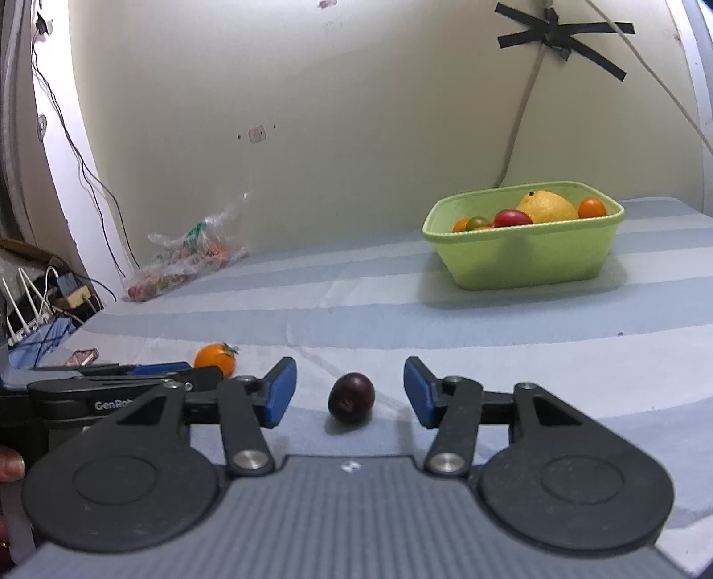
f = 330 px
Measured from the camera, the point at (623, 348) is 13.9 centimetres away.
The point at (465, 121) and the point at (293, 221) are 33.2 centimetres apart.
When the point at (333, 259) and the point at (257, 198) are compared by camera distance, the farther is the point at (257, 198).
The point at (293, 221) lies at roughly 57.4 centimetres from the camera.
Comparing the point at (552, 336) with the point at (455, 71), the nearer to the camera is the point at (552, 336).
